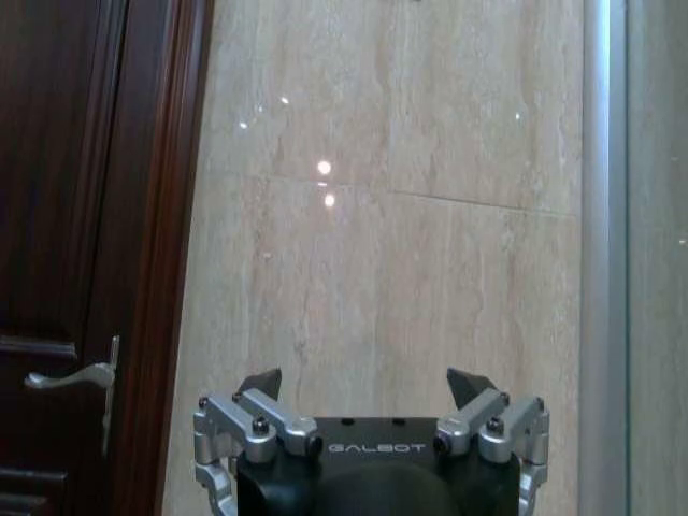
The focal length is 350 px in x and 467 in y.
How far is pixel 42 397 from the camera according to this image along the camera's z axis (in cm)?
50.4

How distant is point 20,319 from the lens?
516mm

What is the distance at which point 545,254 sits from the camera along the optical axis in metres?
0.438

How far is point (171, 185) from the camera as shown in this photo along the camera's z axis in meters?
0.423

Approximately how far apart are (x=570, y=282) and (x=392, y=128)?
266 mm

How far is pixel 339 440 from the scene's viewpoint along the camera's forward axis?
131 millimetres

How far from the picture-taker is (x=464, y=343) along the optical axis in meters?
0.427

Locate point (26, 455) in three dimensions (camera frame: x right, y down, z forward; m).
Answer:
(-0.457, 0.204, 0.497)

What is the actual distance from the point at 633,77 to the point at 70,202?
0.789 metres

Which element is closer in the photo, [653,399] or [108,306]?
[653,399]

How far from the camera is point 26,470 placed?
0.495 m

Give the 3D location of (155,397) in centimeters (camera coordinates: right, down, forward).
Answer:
(-21.7, 11.3, 39.5)

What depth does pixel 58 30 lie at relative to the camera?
55.8 centimetres

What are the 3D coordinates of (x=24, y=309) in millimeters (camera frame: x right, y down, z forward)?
(-479, 50, 517)

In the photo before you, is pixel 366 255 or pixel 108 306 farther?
pixel 108 306

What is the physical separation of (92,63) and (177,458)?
0.481 meters

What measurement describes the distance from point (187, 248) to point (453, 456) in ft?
1.271

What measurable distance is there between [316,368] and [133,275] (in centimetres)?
31.2

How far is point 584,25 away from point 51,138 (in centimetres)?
79.1

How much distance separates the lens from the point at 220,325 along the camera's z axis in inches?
16.81
